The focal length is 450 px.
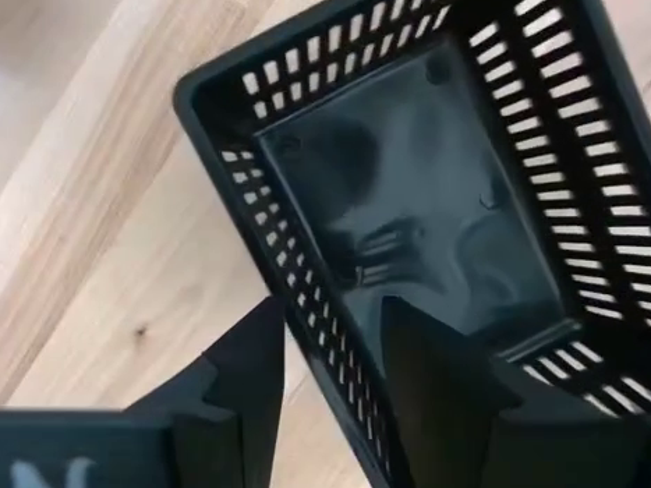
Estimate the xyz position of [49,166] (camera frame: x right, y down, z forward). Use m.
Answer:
(-0.110, -0.031, 0.171)

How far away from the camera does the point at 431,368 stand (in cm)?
7.6

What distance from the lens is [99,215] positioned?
0.576 feet

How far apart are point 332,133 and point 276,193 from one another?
0.106 feet

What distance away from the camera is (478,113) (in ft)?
0.614

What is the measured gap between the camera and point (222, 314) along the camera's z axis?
0.185 metres

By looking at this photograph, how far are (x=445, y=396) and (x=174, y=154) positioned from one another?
0.145 m

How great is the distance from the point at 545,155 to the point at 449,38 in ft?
0.193

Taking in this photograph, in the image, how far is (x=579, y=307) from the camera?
0.195 m

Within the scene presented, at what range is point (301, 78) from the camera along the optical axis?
153mm

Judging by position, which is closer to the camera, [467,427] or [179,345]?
[467,427]

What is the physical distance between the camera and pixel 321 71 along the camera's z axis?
15.8 cm

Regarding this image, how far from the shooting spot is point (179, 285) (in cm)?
18.1

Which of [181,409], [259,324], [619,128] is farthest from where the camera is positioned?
[619,128]

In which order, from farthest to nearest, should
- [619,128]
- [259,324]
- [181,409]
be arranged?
[619,128] > [259,324] > [181,409]

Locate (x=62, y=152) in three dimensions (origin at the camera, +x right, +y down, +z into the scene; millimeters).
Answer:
(-105, -37, 172)

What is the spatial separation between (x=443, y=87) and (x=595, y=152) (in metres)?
0.060

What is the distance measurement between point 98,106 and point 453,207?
148mm

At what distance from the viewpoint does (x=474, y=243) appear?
19.1 cm

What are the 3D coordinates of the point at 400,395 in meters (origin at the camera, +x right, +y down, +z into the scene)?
(0.014, 0.029, 0.090)

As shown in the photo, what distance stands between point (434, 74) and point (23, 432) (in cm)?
18.4

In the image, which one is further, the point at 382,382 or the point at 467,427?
the point at 382,382

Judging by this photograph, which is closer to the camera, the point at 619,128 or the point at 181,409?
the point at 181,409
